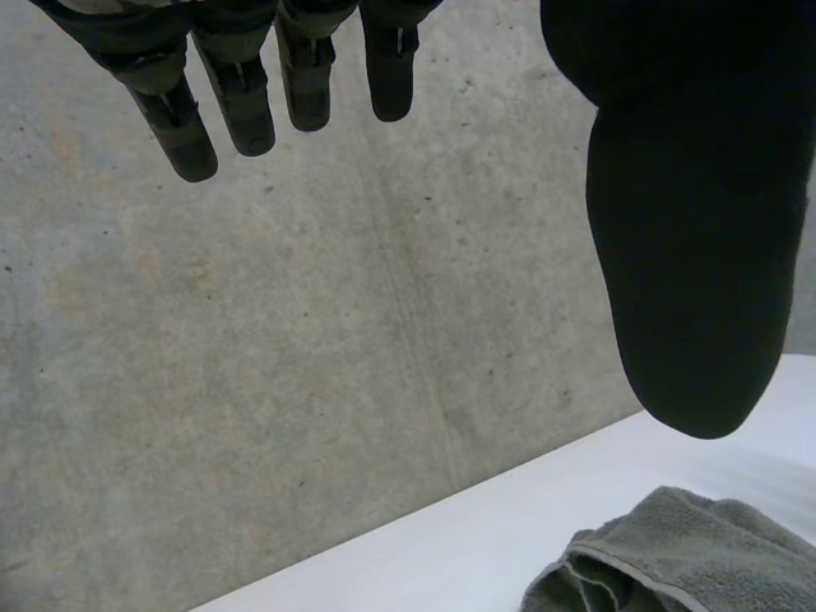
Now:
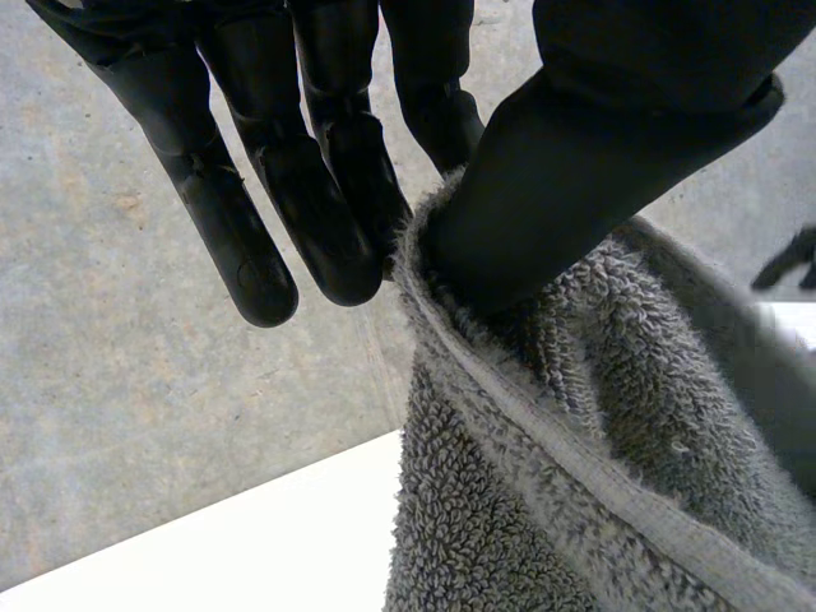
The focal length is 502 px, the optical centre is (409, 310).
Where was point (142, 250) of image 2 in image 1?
[210, 319]
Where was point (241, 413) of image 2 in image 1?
[305, 480]
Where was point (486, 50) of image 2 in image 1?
[548, 105]
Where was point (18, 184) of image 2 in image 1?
[94, 258]
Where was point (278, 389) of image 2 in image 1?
[341, 454]
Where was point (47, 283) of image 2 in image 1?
[120, 355]
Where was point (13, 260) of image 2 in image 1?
[88, 334]
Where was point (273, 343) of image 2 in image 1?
[337, 409]
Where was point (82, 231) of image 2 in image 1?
[153, 302]
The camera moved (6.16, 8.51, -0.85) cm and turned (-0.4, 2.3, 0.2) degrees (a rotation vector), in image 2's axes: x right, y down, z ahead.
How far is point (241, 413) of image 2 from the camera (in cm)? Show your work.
In image 1: (305, 480)
Lens distortion: small
Corrected for the turn = (305, 480) rotated by (0.4, -2.3, -0.2) degrees = (285, 478)
Disparity in y = 478 - 413 = 65 px
Pixels from centre = 478 - 310 = 168 px
Depth = (focal length · move down - pixels from centre · move ahead) / disparity = (502 · 8.51 - 168 · (-0.85)) / 65 = (4272.02 - (-142.8)) / 65 = 4414.82 / 65 = 67.9 cm
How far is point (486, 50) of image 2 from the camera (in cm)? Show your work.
In image 1: (548, 105)
Lens distortion: small
Corrected for the turn = (548, 105) rotated by (0.4, -2.3, -0.2) degrees = (526, 103)
Disparity in y = 103 - 50 = 53 px
Pixels from centre = 103 - 310 = -207 px
Depth = (focal length · move down - pixels from centre · move ahead) / disparity = (502 · 8.51 - (-207) · (-0.85)) / 53 = (4272.02 - 175.95) / 53 = 4096.07 / 53 = 77.3 cm
